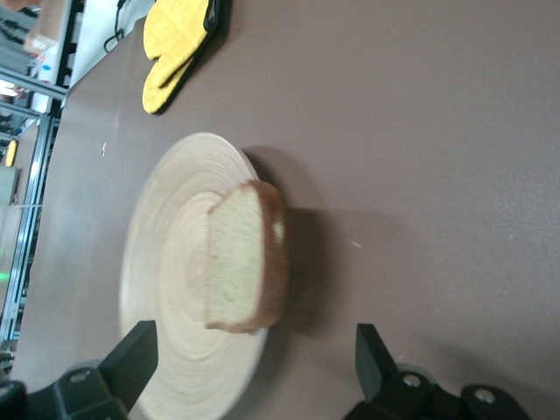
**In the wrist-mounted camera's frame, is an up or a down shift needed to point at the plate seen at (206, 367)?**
Needs to go down.

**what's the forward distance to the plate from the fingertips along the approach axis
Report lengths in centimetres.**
Something like 14.4 cm.

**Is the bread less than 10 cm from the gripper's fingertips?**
yes

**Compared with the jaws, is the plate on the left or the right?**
Confirmed: left.

